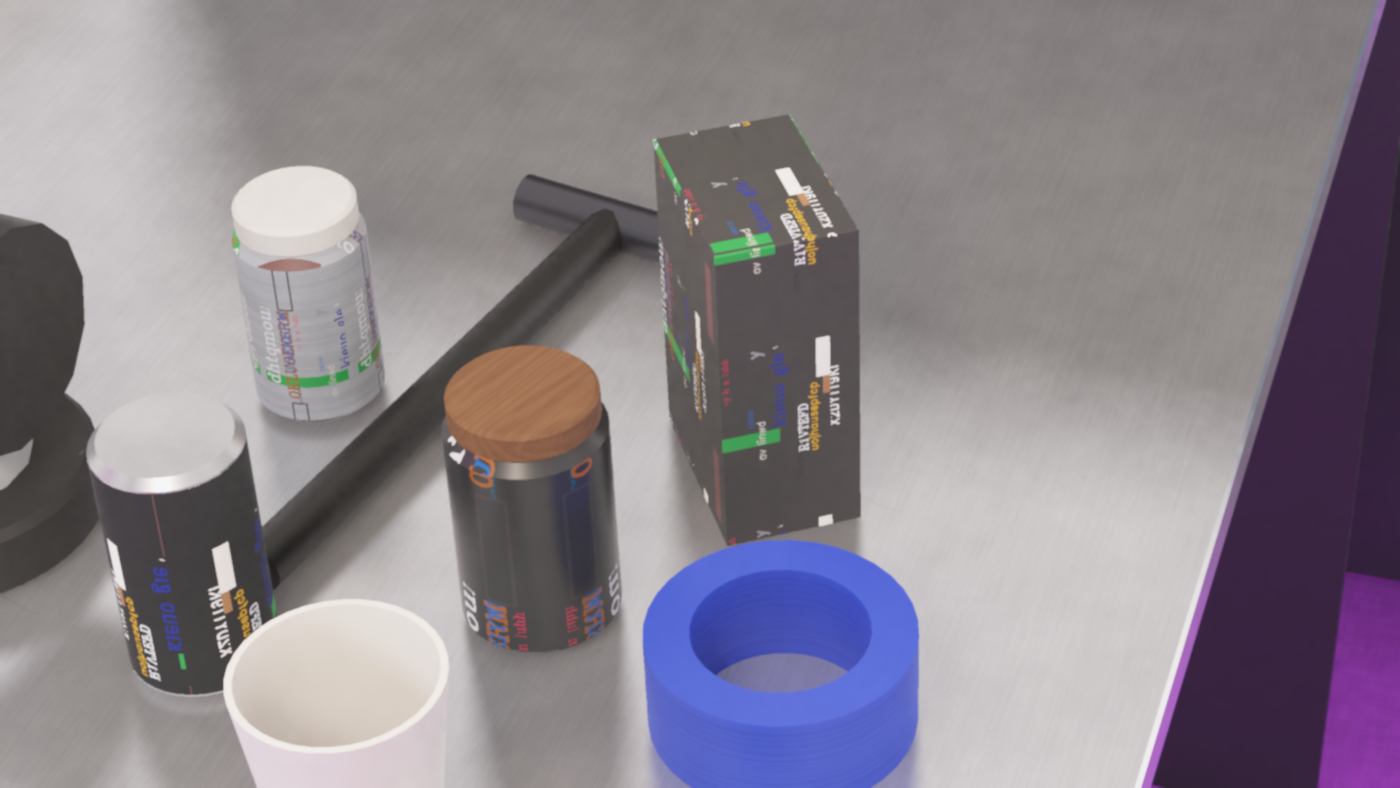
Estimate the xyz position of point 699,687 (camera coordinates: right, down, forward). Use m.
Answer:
(0.000, 0.119, 1.172)

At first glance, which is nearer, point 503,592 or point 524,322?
point 503,592

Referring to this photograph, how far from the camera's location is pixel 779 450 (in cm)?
129.0

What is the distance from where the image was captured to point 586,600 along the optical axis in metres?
1.247

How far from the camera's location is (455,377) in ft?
4.005

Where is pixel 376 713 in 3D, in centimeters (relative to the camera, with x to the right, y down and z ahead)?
(-13.0, 12.8, 116.0)

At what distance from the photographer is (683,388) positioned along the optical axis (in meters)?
1.341

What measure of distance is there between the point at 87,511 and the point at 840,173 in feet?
1.507

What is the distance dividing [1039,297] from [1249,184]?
15.5cm

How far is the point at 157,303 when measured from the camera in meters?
1.486

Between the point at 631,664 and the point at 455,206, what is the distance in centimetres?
37.8

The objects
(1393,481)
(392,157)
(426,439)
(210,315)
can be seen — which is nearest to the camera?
(426,439)

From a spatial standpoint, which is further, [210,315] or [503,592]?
[210,315]

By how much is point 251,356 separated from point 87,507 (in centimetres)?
11.6

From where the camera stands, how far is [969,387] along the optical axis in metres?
1.403

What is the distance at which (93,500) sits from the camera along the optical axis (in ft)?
4.377

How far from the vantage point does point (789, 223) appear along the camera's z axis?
1235 millimetres
